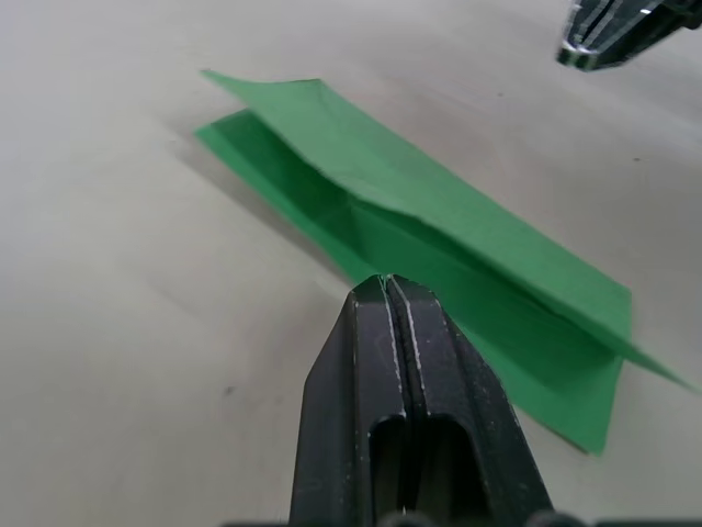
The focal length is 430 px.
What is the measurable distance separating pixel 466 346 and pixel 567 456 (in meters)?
0.077

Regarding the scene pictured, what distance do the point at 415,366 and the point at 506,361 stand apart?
0.228 feet

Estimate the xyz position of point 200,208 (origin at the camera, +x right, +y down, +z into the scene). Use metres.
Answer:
(-0.050, -0.018, 0.143)

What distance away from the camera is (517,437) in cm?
5.9

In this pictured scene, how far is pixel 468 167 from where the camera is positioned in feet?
0.611

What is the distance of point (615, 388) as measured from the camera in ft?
0.436

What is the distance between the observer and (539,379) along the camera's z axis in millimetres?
124

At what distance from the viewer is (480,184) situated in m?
0.180

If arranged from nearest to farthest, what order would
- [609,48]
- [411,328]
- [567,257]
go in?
[411,328], [609,48], [567,257]

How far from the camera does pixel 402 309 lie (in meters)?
0.073

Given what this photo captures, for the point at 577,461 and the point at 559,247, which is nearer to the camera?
the point at 577,461

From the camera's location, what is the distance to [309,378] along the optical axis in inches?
2.60

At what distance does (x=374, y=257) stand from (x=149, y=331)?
6.8cm

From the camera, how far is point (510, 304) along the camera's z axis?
0.130 m

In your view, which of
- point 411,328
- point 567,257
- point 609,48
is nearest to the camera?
point 411,328

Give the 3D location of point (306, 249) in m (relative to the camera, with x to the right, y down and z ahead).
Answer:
(-0.015, -0.004, 0.141)

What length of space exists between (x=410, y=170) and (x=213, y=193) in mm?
75

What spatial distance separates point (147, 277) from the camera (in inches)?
4.97

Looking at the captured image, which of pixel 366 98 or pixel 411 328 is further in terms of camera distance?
pixel 366 98

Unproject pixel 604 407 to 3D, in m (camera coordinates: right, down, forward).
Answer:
(0.076, 0.044, 0.128)

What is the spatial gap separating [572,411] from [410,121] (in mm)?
134

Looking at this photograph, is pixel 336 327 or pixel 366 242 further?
pixel 366 242

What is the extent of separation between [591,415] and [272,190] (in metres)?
0.120
